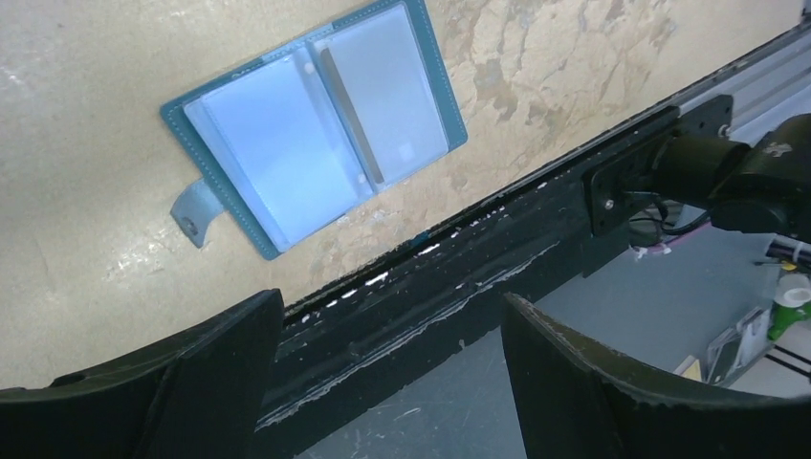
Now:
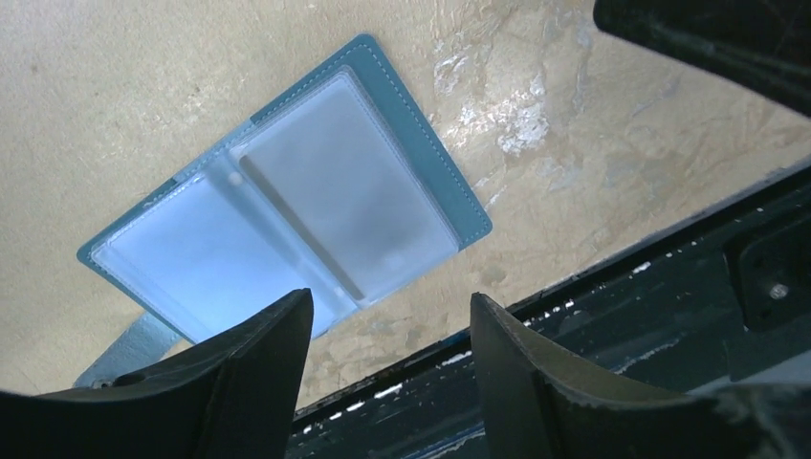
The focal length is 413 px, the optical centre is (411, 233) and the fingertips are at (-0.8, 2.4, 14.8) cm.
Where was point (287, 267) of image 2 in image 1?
[331, 149]
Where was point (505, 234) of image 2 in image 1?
[470, 149]
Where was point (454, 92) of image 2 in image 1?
[455, 39]
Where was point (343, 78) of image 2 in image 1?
[402, 9]
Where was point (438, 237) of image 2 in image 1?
[437, 138]
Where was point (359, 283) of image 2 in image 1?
[382, 167]
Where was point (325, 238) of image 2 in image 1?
[367, 125]
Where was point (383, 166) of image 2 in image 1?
[413, 78]
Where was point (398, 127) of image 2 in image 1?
[425, 53]
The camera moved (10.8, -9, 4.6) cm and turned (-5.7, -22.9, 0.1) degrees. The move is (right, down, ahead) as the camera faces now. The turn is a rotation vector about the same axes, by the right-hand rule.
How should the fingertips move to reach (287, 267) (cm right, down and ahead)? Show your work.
Same point in image 1: (331, 149)
Lens distortion: small
Without the rotation = (331, 149) rotated by (5.7, 22.9, -0.1) degrees = (498, 104)
Parallax in x = 498 - 287 = 211 px
Pixels from centre = 498 - 411 = 87 px
Depth = (focal length * move right - pixels from centre * move ahead) / parallax = (413 * 10.8 - 87 * 4.6) / 211 = (4460.4 - 400.2) / 211 = 4060.2 / 211 = 19.2 cm
Right of the camera = (x - centre x) * depth / focal length = (287 - 411) * 19.2 / 413 = -5.8 cm
Down from the camera = (y - centre y) * depth / focal length = (267 - 233) * 19.2 / 413 = 1.6 cm
Offset = (right, down, depth) - fingertips = (-5.8, 1.6, 19.2) - (-0.8, 2.4, 14.8) = (-5.0, -0.8, 4.4) cm
Is that point where the fingertips would close? no
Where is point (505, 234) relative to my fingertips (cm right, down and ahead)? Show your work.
Same point in image 1: (470, 149)
Lens distortion: small
Without the rotation = (470, 149) rotated by (5.7, 22.9, -0.1) degrees = (664, 87)
Parallax in x = 664 - 505 = 159 px
Pixels from centre = 664 - 411 = 253 px
Depth = (focal length * move right - pixels from centre * move ahead) / parallax = (413 * 10.8 - 253 * 4.6) / 159 = (4460.4 - 1163.8) / 159 = 3296.6 / 159 = 20.7 cm
Right of the camera = (x - centre x) * depth / focal length = (505 - 411) * 20.7 / 413 = 4.7 cm
Down from the camera = (y - centre y) * depth / focal length = (234 - 233) * 20.7 / 413 = 0.1 cm
Offset = (right, down, depth) - fingertips = (4.7, 0.1, 20.7) - (-0.8, 2.4, 14.8) = (5.5, -2.3, 5.9) cm
Is that point where the fingertips would close? no
